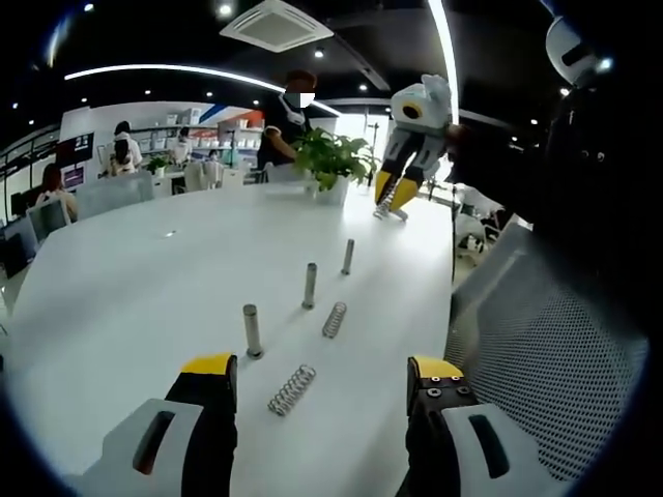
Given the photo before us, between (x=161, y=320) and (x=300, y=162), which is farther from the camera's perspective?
(x=300, y=162)

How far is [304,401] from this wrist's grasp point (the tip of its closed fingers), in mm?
76

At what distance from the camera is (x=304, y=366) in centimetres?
18.7

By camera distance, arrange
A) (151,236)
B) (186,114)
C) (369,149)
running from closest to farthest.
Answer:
(151,236), (369,149), (186,114)

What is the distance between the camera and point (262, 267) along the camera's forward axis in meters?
0.350

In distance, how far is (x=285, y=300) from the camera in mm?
279

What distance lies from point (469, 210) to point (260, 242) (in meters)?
3.644

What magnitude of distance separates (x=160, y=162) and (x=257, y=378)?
3339 millimetres

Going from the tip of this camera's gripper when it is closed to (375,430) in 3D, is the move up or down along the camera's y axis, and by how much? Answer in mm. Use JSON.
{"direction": "down", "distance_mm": 80}

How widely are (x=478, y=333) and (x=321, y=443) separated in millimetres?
224

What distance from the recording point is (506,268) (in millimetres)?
237

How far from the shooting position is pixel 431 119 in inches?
8.54

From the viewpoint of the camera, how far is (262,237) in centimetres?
47.3

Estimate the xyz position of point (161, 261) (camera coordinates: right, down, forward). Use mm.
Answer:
(-305, 11, 316)

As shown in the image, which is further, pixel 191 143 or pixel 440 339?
pixel 191 143

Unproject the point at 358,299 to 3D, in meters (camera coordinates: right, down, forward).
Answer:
(0.043, 0.062, 0.301)

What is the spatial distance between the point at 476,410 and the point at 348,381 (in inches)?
5.75

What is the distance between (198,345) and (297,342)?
0.107m

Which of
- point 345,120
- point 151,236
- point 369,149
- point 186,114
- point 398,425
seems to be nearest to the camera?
point 398,425

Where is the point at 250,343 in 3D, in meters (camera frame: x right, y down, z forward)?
(-0.071, 0.080, 0.179)

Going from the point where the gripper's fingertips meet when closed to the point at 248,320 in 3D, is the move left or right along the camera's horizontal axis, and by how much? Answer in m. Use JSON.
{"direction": "left", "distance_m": 0.069}

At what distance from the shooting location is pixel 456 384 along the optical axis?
2.70 inches

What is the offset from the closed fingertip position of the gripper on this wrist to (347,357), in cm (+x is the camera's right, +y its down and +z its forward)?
(1.6, 4.5, 8.8)

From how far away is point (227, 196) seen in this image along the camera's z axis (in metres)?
0.891

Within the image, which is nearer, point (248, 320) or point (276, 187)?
point (248, 320)

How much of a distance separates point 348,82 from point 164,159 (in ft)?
12.320

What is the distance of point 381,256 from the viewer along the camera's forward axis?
0.458m
